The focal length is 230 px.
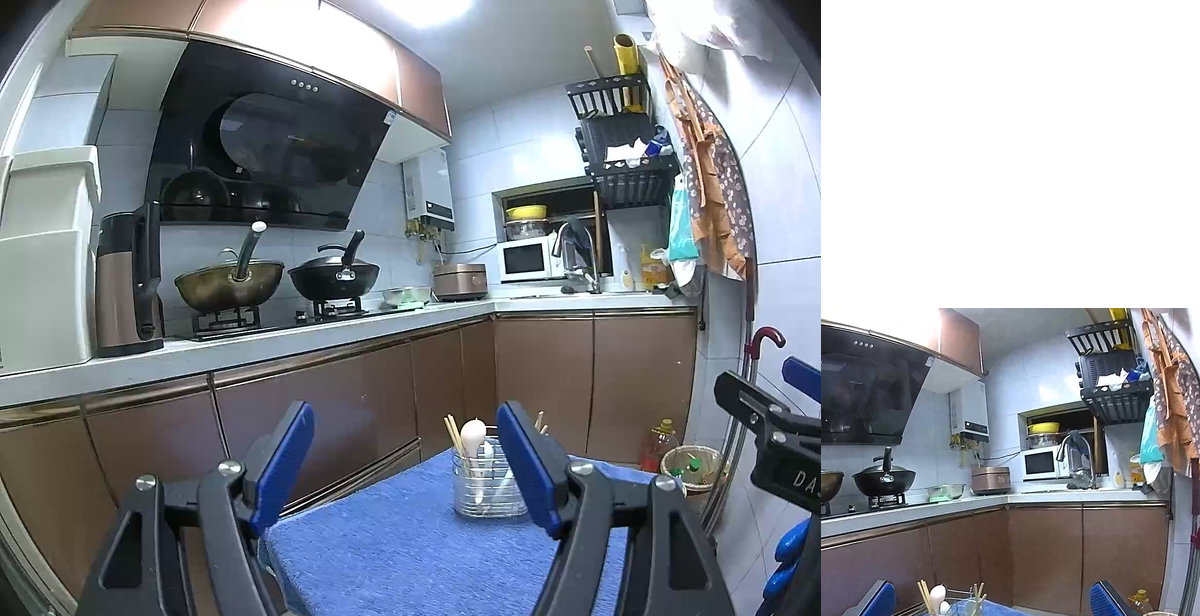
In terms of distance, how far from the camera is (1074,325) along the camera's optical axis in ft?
5.73

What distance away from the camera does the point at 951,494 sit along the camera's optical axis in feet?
4.58

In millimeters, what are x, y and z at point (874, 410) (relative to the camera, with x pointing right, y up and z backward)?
(-698, 312, -1071)

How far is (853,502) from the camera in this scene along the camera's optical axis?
3.553ft

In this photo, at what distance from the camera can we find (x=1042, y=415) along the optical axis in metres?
2.07

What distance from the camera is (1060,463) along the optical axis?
1.75 m

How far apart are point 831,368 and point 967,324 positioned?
107.8 centimetres

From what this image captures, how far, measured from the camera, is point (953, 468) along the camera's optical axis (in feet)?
5.96

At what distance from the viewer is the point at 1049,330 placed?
183.6 cm

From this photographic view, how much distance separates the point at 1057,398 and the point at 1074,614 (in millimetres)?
1586

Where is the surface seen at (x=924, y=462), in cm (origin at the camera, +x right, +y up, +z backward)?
(-60.6, 1.5, -158.0)

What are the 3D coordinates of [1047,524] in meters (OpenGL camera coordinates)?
(0.207, -0.335, -1.238)

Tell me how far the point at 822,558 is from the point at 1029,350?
2.15m

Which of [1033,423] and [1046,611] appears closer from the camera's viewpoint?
[1046,611]

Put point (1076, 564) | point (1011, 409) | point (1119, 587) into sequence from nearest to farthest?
point (1119, 587)
point (1076, 564)
point (1011, 409)

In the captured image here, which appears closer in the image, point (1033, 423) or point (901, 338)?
point (901, 338)

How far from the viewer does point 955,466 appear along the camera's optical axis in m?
1.84

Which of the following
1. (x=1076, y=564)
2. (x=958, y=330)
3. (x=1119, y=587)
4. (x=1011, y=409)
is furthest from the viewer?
(x=1011, y=409)

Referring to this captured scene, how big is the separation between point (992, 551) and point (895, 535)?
61.5 cm

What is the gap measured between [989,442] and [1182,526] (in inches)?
67.34

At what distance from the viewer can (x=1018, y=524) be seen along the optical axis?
52.46 inches

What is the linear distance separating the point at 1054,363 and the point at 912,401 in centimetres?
123.5

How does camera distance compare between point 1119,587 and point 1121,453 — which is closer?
point 1119,587
